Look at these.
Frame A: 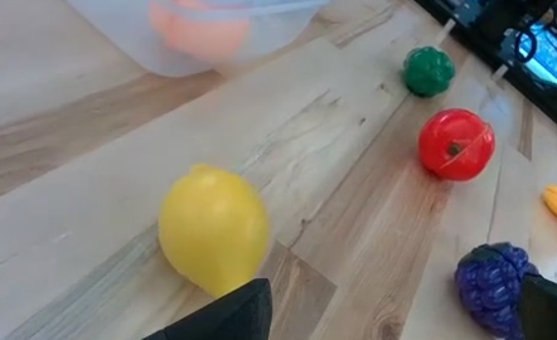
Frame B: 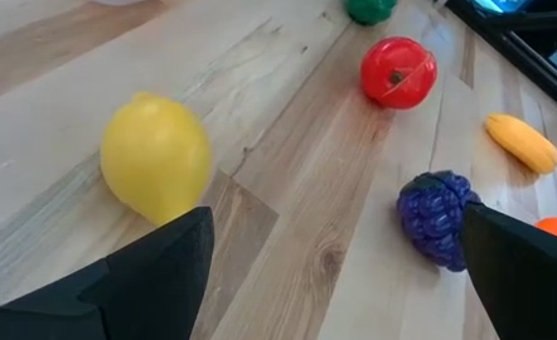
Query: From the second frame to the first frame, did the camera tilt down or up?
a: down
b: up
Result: b
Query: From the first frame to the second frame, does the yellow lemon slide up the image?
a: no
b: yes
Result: b
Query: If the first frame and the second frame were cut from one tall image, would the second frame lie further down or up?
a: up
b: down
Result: b
